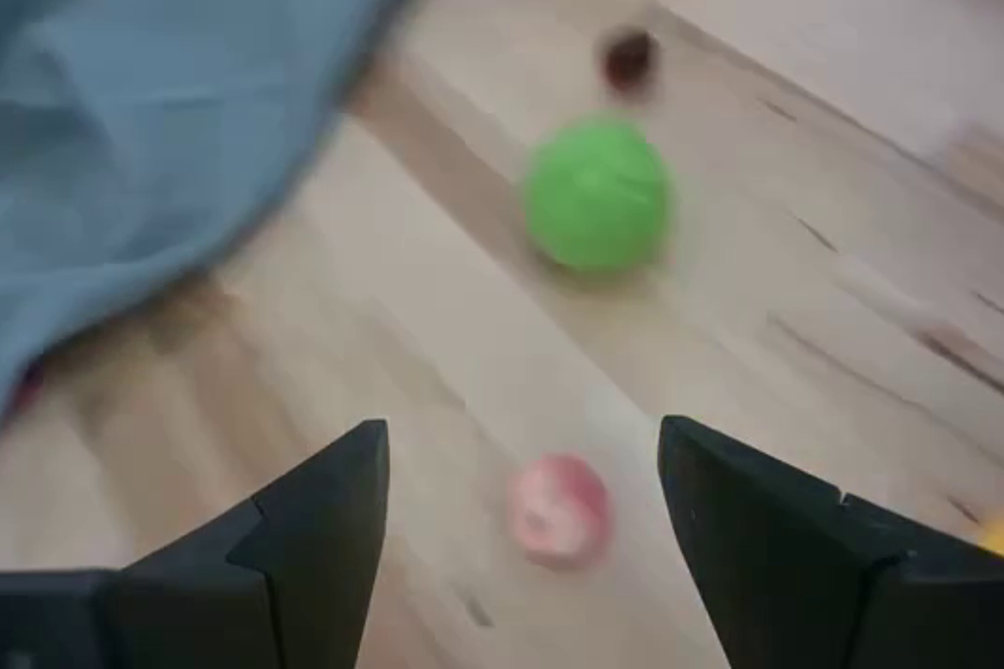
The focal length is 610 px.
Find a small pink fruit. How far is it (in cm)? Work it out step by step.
Location: (560, 519)
Endpoints: (509, 511), (609, 511)
Size in pixels = 609 - 509 = 100 px
Real size ≈ 2.9 cm
Depth = focal length * real size / size in pixels = 610 * 2.9 / 100 = 17.7 cm
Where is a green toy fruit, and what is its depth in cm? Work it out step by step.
Location: (598, 187)
Endpoints: (598, 119), (598, 270)
Size in pixels = 270 - 119 = 151 px
Real size ≈ 5.0 cm
Depth = focal length * real size / size in pixels = 610 * 5.0 / 151 = 20.2 cm
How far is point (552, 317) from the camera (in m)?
0.22
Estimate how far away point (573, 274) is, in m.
0.23
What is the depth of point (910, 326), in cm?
19.1
